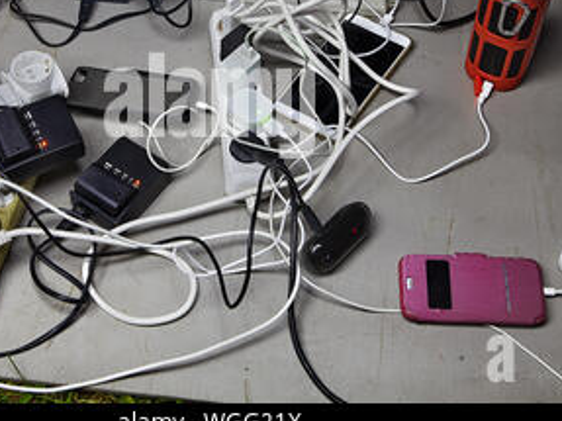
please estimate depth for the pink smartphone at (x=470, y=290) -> about 138.2 centimeters
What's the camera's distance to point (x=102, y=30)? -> about 160.5 centimeters
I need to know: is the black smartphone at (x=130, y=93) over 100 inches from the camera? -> nope
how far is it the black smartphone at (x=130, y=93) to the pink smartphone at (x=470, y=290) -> about 42.2 centimeters
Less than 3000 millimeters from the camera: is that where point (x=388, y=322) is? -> yep
